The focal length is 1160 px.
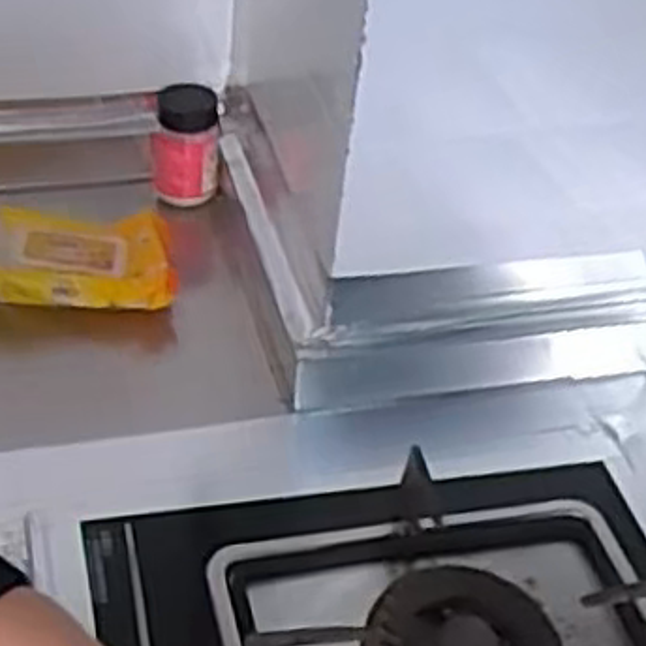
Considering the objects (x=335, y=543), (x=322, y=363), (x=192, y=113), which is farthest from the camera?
(x=192, y=113)

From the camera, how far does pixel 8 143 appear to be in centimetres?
106.0

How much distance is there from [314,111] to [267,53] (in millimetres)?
299

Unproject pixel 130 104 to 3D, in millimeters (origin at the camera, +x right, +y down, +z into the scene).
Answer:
(-182, -207, 1080)

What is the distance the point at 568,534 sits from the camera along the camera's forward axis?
828mm

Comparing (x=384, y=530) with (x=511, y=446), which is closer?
(x=384, y=530)

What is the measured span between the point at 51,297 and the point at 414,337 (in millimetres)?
296

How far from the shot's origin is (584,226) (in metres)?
0.95

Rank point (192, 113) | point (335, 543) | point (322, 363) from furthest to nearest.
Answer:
point (192, 113) > point (322, 363) > point (335, 543)

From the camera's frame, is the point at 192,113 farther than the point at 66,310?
Yes

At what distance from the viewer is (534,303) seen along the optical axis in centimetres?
92.5

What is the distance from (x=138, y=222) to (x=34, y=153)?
0.15m

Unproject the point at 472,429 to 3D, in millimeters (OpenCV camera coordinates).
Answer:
(115, 81, 914)

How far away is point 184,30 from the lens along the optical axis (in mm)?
1457

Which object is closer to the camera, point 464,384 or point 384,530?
point 384,530

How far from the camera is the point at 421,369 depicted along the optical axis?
2.990 feet

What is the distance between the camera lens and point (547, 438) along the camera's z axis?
911 millimetres

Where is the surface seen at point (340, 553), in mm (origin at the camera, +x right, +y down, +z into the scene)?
(11, 155, 793)

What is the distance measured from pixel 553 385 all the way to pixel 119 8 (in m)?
0.81

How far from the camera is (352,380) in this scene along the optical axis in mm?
904

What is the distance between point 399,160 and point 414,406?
0.19 metres

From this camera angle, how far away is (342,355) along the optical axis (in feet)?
2.91

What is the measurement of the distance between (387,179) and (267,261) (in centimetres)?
11.9
